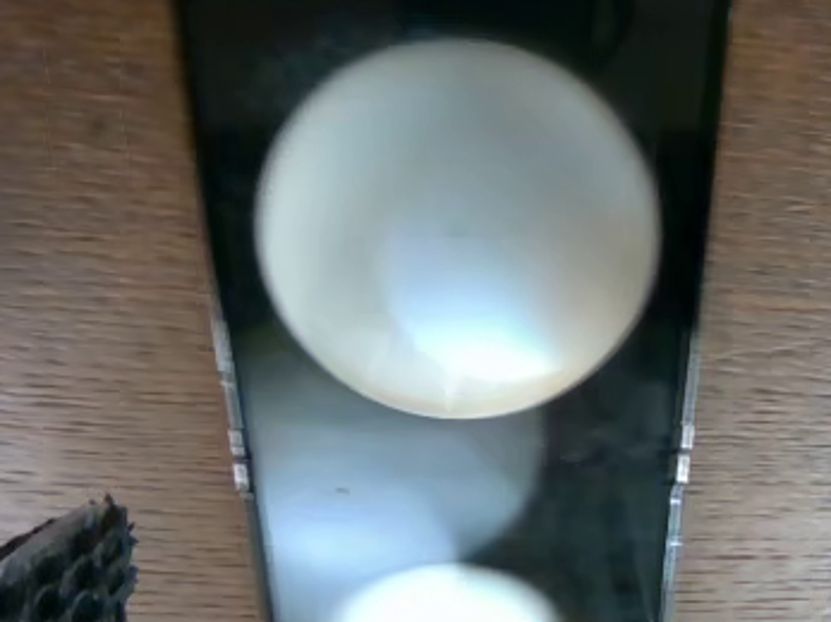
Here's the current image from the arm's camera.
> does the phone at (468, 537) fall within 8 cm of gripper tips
Yes.
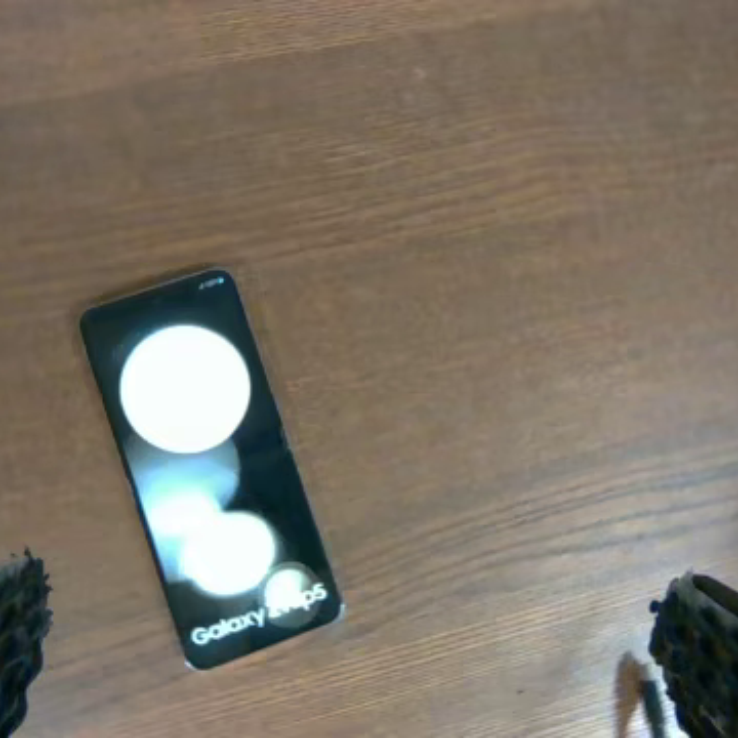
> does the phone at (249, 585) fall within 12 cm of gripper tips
No.
